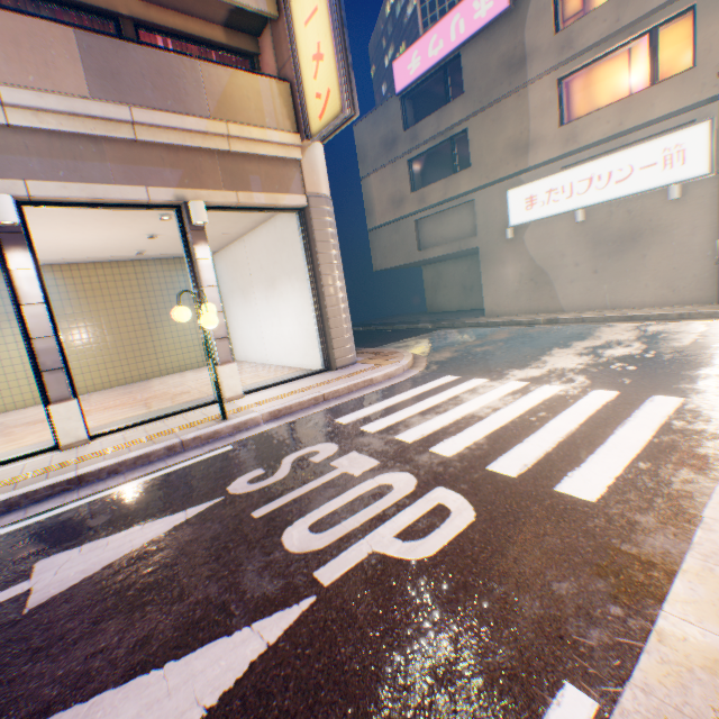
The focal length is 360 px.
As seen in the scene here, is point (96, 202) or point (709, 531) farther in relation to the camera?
point (96, 202)

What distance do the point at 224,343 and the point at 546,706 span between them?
7.57 metres

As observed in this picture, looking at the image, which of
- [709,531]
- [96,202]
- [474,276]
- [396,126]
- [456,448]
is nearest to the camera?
[709,531]

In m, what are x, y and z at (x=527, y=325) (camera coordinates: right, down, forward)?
(6.46, -1.32, 13.84)

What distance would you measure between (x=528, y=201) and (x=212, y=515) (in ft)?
51.0

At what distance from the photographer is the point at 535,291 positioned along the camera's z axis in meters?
15.1

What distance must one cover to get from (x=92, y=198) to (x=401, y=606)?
7.82 meters

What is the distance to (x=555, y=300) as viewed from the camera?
14.6 meters

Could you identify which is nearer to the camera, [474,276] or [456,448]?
[456,448]

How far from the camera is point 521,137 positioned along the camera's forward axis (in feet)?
46.6

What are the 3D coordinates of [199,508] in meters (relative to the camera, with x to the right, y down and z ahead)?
(-1.80, 1.68, 4.05)

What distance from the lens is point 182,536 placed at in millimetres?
3562

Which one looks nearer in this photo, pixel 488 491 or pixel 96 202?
pixel 488 491

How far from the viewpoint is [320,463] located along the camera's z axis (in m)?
4.71

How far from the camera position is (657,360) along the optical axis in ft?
22.7

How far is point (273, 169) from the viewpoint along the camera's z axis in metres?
8.40

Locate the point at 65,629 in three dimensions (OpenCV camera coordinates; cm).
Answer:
(-215, 198, 263)

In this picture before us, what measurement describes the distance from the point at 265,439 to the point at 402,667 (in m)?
4.30

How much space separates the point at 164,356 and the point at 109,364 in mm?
1762

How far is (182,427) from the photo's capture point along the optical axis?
6.54 m

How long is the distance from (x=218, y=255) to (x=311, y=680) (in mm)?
14908

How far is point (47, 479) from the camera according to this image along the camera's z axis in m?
5.07

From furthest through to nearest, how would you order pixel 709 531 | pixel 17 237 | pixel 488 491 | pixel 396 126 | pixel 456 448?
pixel 396 126
pixel 17 237
pixel 456 448
pixel 488 491
pixel 709 531
